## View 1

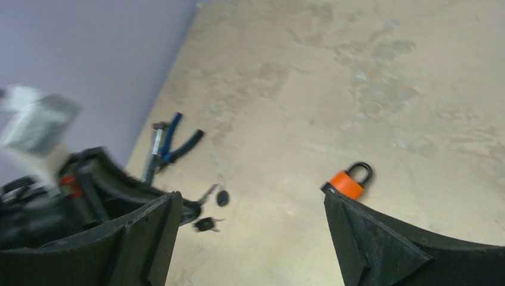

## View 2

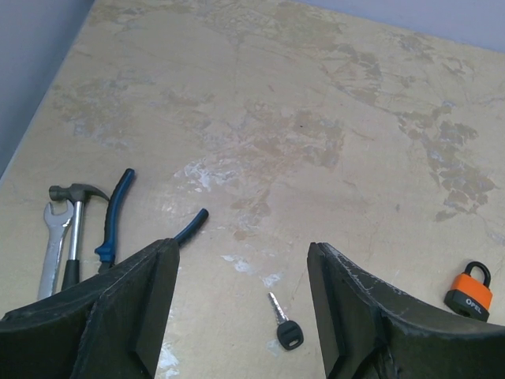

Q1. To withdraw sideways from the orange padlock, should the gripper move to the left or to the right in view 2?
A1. Left

